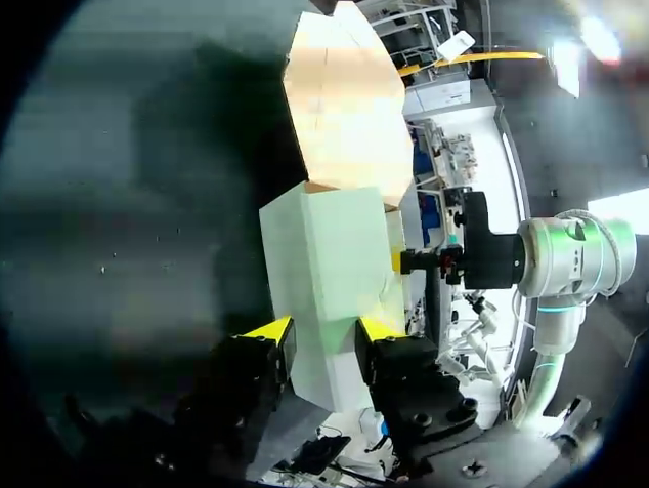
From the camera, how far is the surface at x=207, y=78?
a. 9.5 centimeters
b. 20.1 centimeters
a
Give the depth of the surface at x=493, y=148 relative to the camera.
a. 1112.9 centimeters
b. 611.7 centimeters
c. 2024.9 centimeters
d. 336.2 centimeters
d
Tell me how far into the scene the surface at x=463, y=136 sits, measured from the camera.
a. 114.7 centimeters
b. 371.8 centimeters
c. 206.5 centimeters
b
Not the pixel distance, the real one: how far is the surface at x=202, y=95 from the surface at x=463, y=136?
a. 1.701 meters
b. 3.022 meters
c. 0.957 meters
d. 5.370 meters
d
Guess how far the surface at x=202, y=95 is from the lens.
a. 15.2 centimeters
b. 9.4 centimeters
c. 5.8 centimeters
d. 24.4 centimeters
b
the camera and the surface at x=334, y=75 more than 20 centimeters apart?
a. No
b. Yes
a
